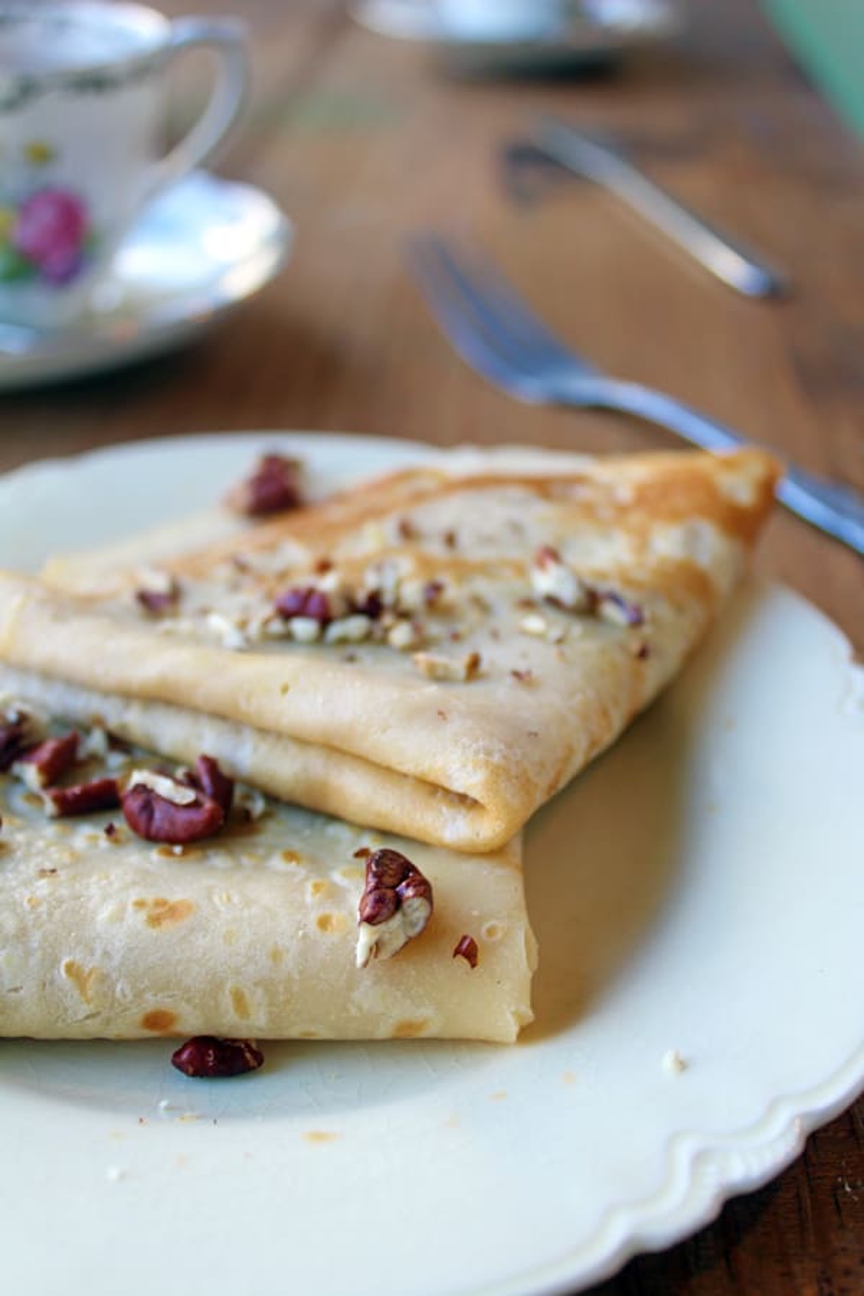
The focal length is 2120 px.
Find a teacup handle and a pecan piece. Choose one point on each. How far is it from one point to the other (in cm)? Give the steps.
Teacup handle: pixel (219, 94), depth ~ 48.2 cm
Pecan piece: pixel (390, 906), depth ~ 29.6 cm
Gap in the image plane ~ 16.7 cm
Depth gap = 48.2 - 29.6 = 18.6 cm
Total distance = sqrt(gap in the image plane**2 + depth gap**2) = sqrt(16.7**2 + 18.6**2) = 25.0 cm
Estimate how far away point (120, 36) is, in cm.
46.2
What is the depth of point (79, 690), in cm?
33.2
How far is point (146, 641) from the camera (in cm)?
33.1
